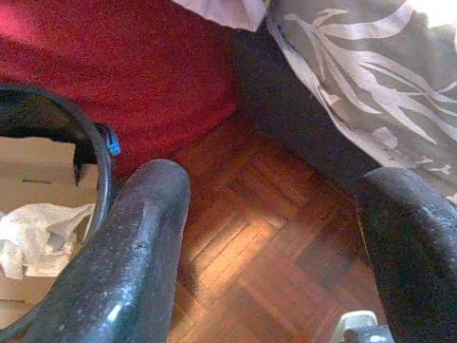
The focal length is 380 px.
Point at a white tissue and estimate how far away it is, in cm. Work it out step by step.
Position in the image: (33, 237)
Edges: (25, 267), (28, 204)
Size in the image = √((28 - 25)² + (267 - 204)²) = 63 px
Real size ≈ 8.0 cm
Depth = focal length · real size / size in the image = 380 · 8.0 / 63 = 48.3 cm
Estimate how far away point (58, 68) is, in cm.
46.1
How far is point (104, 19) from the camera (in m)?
0.45
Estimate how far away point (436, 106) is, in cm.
35.7
